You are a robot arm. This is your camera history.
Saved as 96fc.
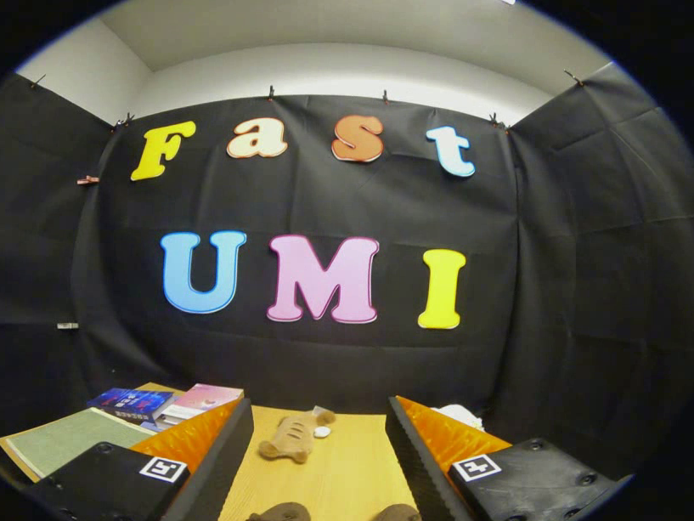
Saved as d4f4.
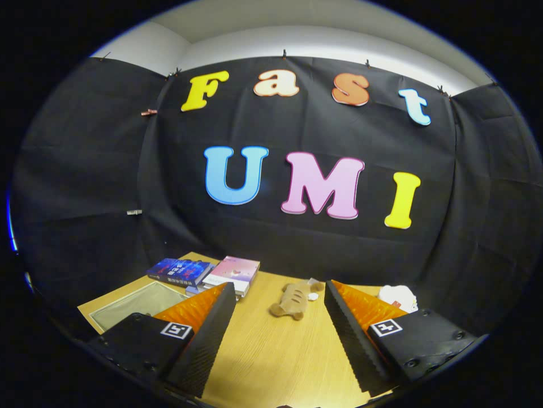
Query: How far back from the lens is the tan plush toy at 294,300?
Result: 53.7 centimetres.
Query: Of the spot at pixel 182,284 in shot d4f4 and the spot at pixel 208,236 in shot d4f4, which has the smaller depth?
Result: The spot at pixel 182,284 in shot d4f4.
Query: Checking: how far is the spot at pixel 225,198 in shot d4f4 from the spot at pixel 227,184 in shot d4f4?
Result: 8.1 centimetres.
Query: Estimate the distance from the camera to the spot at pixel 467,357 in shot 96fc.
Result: 92.2 centimetres.
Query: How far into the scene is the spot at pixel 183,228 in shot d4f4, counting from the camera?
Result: 103.5 centimetres.
